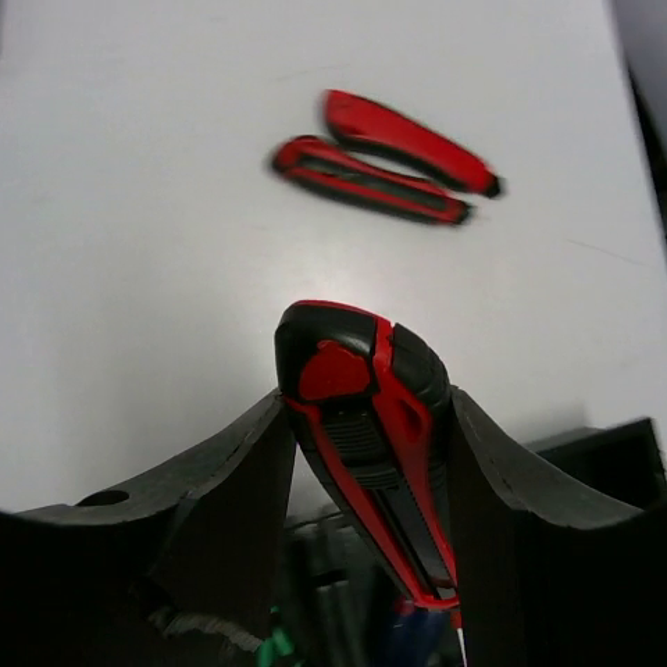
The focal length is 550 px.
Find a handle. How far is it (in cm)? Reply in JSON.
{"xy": [364, 125], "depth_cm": 41.4}
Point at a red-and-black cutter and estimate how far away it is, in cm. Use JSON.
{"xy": [364, 388], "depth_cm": 12.4}
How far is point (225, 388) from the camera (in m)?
0.389
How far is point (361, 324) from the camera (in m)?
0.123
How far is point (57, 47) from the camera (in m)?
0.387
